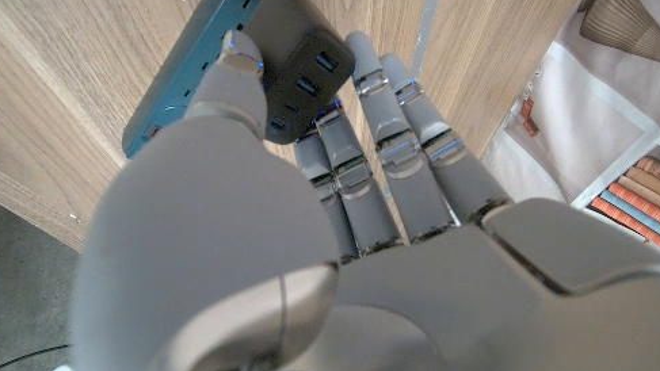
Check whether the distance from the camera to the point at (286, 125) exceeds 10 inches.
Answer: no
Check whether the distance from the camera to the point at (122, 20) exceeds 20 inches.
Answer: no
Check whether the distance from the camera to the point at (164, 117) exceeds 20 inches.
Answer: no
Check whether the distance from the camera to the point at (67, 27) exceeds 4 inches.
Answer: yes
